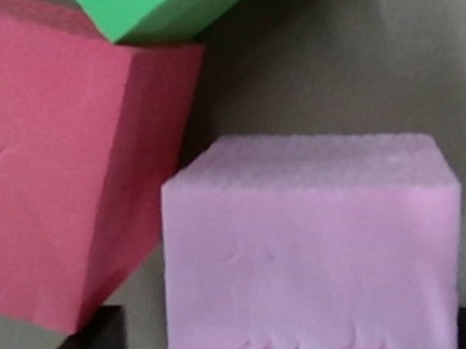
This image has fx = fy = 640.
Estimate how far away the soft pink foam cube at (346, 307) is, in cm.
13.3
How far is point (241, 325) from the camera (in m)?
0.131
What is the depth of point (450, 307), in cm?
13.2
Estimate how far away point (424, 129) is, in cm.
18.2
